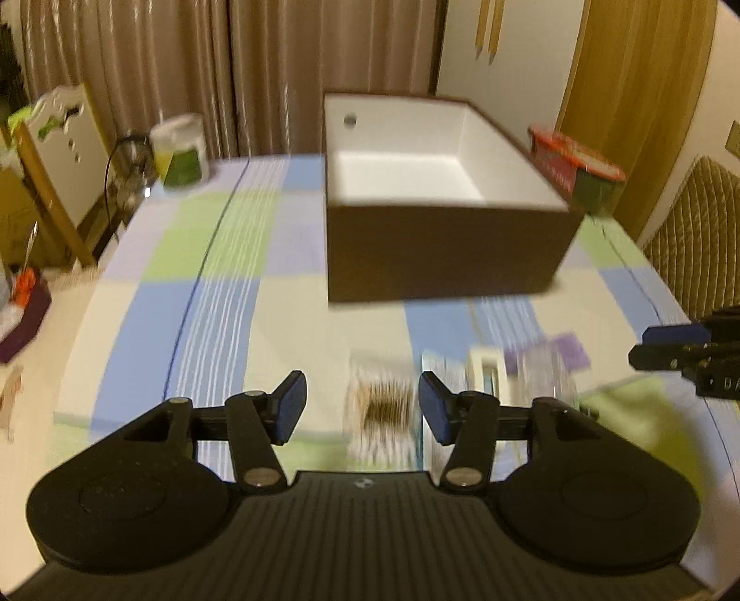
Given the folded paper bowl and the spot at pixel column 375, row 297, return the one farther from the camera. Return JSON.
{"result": null}

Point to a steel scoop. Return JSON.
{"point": null}

At what distance from the camera does the red-lidded noodle bowl appear (mm)? Return JSON.
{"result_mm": 432}

I'd like the distance from the camera to the spot at pixel column 367, row 23. Use mm. Return JSON.
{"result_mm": 979}

